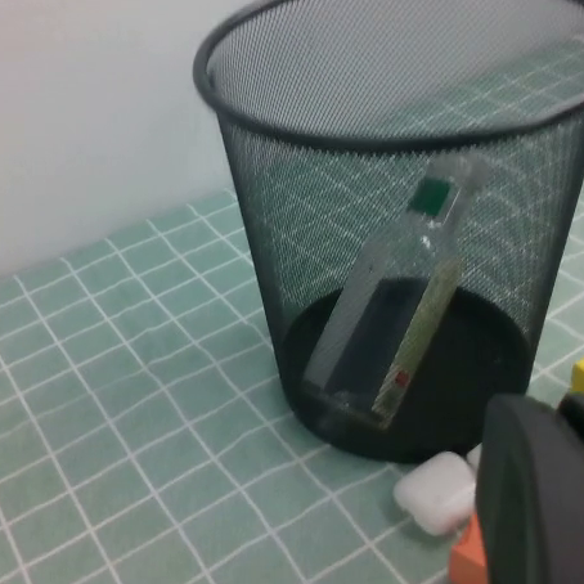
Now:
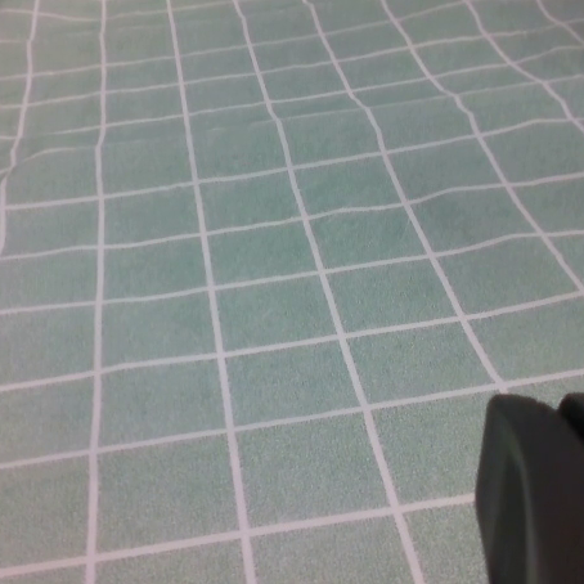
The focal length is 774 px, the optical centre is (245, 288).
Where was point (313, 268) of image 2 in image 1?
out of view
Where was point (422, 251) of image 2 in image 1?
out of view
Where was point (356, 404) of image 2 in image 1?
out of view
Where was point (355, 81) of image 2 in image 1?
[94, 518]
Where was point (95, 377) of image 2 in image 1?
out of view
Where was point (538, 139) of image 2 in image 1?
[250, 556]
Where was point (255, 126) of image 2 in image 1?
out of view
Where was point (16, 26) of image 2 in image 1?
out of view
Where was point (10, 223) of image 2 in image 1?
out of view
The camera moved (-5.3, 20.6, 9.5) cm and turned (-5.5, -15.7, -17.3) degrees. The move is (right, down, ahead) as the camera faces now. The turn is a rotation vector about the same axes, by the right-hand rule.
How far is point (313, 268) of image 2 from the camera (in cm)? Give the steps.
Match in image 1: out of view, so can't triangulate
Estimated depth ≈ 32.9 cm
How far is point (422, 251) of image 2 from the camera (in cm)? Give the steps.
Match in image 1: out of view, so can't triangulate
Estimated depth ≈ 33.1 cm
